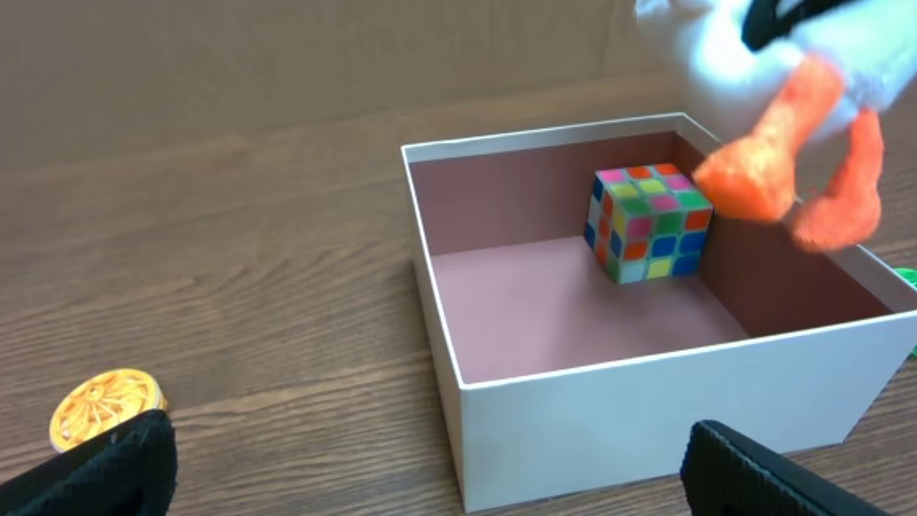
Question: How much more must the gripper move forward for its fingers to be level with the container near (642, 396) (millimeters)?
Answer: That'd be 80 millimeters.

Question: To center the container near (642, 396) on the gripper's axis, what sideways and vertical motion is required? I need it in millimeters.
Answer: Aligning the claw with the container near (642, 396) in the gripper's frame takes 79 millimeters to the right and 61 millimeters down.

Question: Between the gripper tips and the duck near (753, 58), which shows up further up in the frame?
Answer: In the frame, the duck near (753, 58) appears further up.

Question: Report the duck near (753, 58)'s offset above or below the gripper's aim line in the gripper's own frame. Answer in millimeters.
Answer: The TCP, moving up or down in gripper coordinates to center on the duck near (753, 58), needs to go 53 millimeters up.

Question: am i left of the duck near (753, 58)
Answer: Yes

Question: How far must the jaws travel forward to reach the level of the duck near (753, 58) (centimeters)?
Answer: About 13.4 centimeters along the axis.

